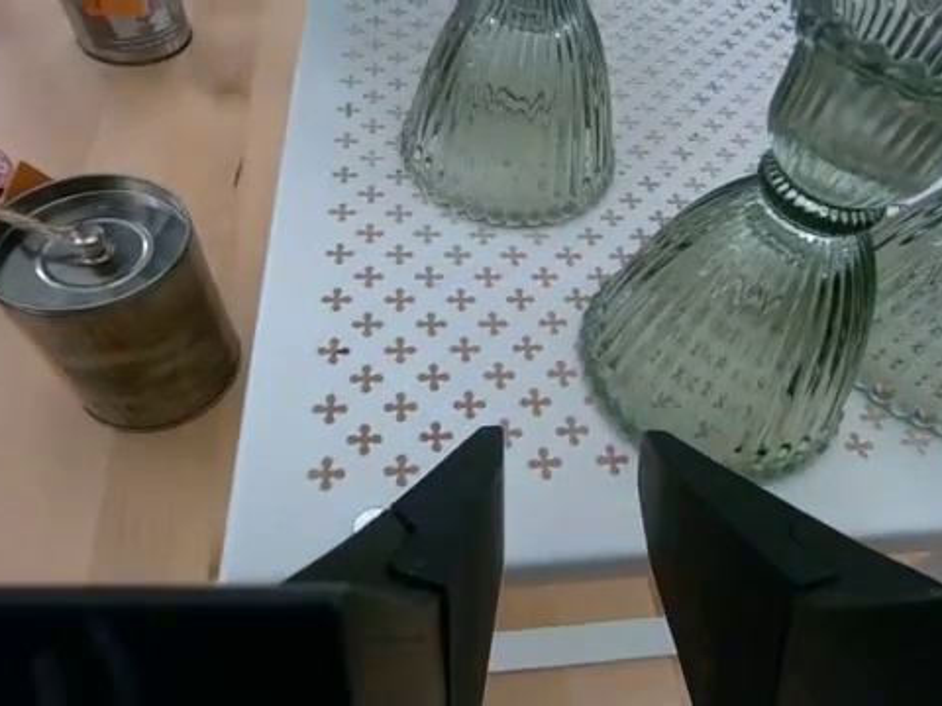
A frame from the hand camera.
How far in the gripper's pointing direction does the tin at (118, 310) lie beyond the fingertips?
13.0 cm
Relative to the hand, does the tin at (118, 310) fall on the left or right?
left
